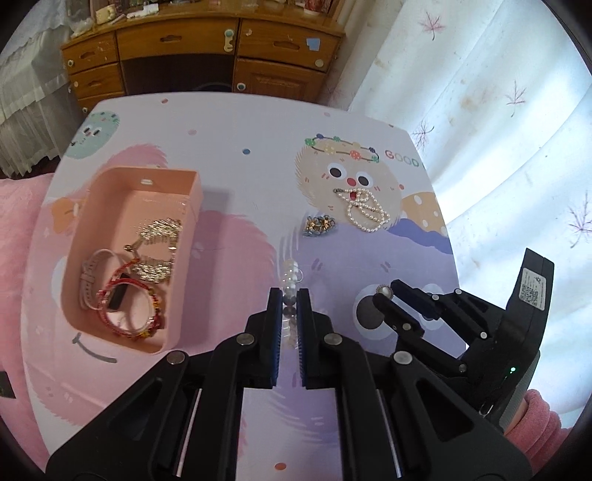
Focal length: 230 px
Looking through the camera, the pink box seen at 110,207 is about 20.9 cm away.
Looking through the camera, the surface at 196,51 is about 57.7 cm away.
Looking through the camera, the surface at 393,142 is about 39.4 cm away.
